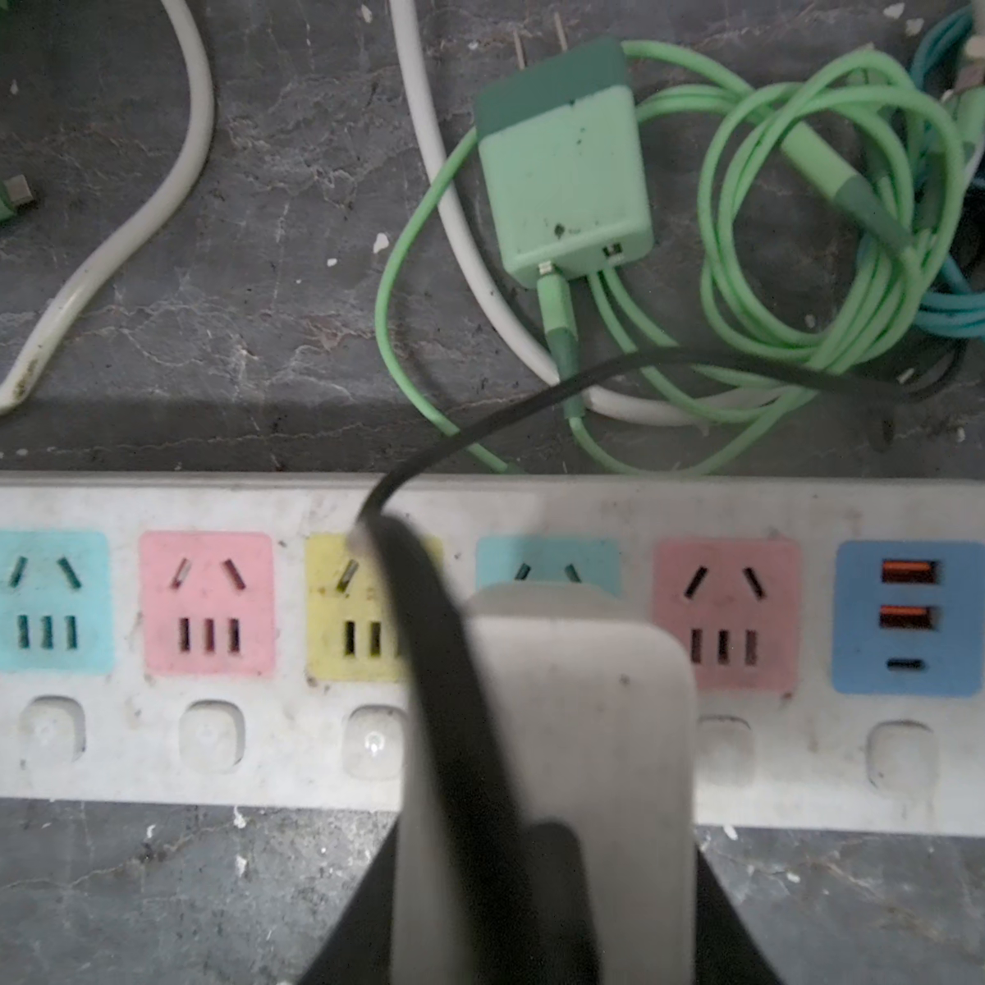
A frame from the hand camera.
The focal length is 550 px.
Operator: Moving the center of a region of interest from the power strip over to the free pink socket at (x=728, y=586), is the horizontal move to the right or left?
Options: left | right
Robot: right
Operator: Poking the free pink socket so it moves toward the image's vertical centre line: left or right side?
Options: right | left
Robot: right
